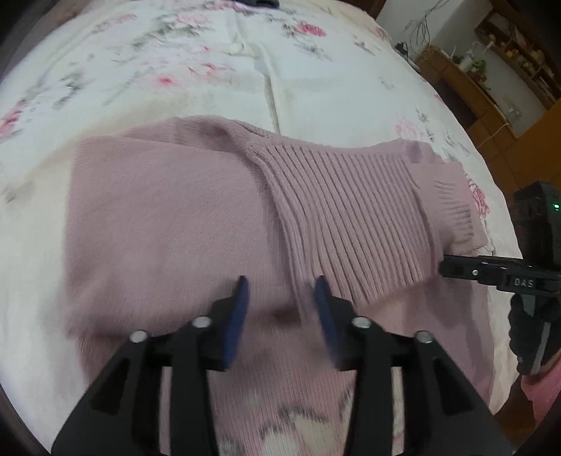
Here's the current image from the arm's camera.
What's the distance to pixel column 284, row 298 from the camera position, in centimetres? ~13.0 cm.
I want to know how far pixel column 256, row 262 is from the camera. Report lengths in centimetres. ~13.5 cm.
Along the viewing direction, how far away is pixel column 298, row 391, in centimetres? ~10.7 cm.
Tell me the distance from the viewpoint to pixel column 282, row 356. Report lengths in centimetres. ~11.6 cm.
